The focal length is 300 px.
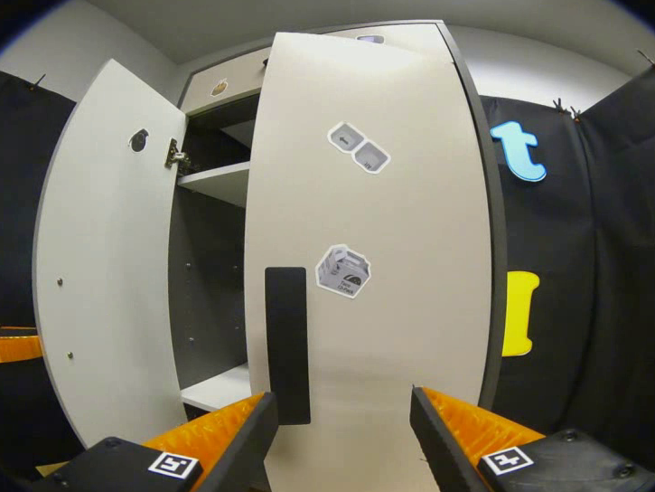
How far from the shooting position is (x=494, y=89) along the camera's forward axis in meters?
0.89

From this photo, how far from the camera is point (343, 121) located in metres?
0.31

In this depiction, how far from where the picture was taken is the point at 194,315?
491mm

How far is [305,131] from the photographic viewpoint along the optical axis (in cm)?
31.2

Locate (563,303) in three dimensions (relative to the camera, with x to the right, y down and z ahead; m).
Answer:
(0.766, 0.196, 0.691)

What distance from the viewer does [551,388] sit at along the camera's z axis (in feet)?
2.14

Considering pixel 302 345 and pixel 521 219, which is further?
pixel 521 219

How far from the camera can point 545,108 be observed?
2.596ft

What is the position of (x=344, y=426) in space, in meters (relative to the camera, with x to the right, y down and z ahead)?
(0.018, 0.228, 0.265)

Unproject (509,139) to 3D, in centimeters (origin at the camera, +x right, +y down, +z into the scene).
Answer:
(63.6, -44.1, 81.1)

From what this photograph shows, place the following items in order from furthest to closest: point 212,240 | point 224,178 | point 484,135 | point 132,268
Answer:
point 212,240 → point 224,178 → point 132,268 → point 484,135

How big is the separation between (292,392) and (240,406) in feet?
0.44

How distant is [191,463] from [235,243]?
23.85 inches

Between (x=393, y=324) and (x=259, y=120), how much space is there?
0.31 metres

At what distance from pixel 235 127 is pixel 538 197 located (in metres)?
0.92

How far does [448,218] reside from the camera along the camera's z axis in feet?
0.92

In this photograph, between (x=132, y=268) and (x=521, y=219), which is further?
(x=521, y=219)

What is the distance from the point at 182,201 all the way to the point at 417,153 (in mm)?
414

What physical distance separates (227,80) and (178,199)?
0.28m

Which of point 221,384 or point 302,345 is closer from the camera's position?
point 302,345

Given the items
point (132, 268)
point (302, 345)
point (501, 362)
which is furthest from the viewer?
point (501, 362)

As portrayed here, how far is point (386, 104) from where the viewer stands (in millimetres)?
307

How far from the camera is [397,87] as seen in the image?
1.014 ft
